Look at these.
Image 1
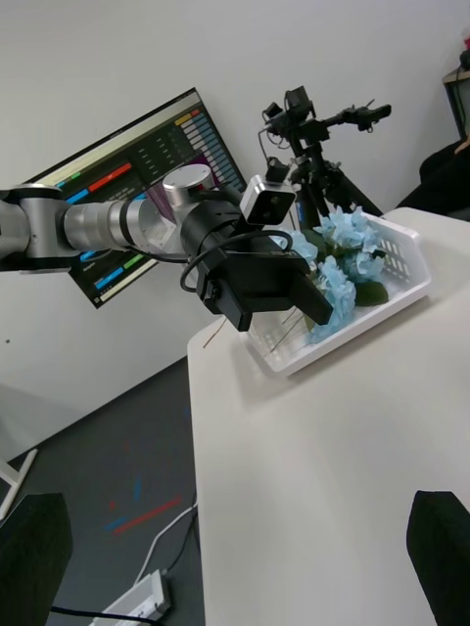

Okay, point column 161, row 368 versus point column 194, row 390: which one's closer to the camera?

Point column 194, row 390 is closest.

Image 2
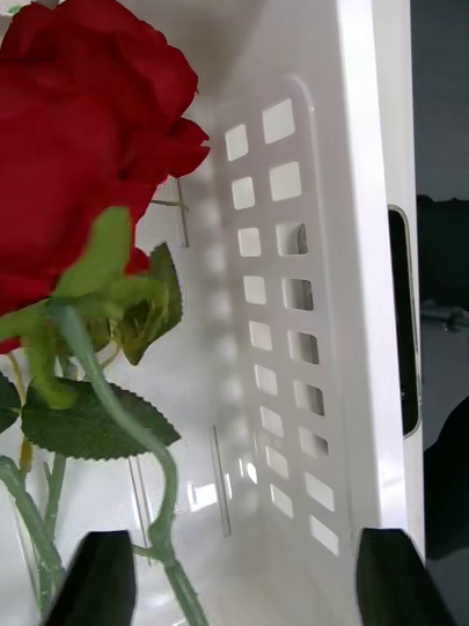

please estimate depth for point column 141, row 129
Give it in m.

It's about 0.15m away.

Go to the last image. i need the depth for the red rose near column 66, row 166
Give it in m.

Around 0.13m.

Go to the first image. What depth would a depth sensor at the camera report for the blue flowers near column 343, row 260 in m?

About 0.79m.

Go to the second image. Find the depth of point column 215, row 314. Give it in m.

I'd estimate 0.26m.

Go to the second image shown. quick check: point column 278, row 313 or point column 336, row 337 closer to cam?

Point column 336, row 337 is in front.

